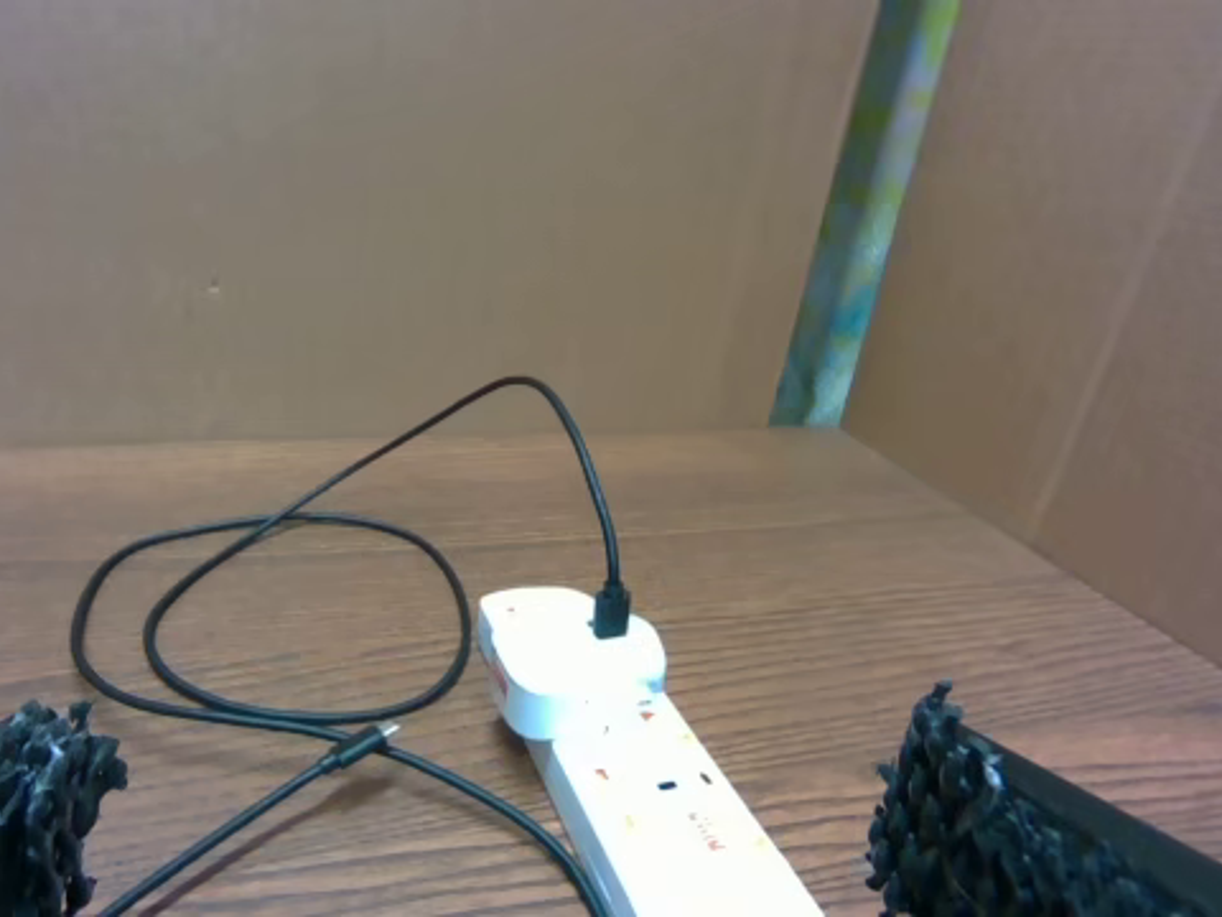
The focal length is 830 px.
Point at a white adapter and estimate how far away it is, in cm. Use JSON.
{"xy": [675, 849], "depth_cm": 28.0}
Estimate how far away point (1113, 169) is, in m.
0.496
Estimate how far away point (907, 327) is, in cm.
65.6
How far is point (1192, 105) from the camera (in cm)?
45.6
